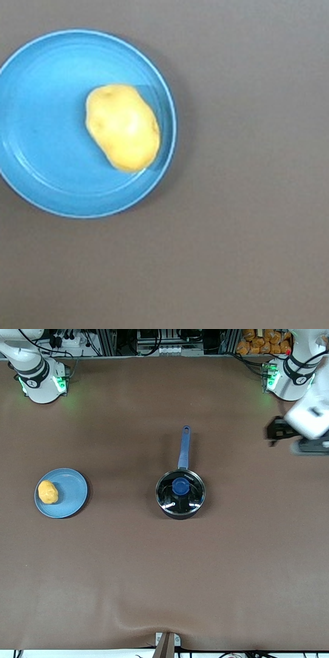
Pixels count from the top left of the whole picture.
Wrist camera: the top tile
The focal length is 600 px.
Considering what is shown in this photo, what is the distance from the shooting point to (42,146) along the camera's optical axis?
65.1 cm

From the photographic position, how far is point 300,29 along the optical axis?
0.610 metres

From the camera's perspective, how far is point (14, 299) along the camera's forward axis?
0.707 metres

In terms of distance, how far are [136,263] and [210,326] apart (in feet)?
0.374

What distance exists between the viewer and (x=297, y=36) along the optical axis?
2.005ft

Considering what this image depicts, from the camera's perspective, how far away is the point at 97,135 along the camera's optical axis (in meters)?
0.605

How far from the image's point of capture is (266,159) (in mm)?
647

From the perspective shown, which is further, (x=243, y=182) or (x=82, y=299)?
(x=82, y=299)

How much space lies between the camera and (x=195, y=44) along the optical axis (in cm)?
62.0

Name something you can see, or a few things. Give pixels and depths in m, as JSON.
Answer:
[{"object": "potato", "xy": [124, 125], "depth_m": 0.593}]

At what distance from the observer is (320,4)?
601mm

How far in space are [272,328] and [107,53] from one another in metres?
0.363

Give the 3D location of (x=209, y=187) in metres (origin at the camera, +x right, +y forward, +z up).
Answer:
(0.050, 0.658, -0.025)

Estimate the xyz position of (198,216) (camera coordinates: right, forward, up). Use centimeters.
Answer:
(3.8, 66.8, -5.7)

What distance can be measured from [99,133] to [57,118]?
66 millimetres

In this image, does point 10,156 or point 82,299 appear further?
point 82,299

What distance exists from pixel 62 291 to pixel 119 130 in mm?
219
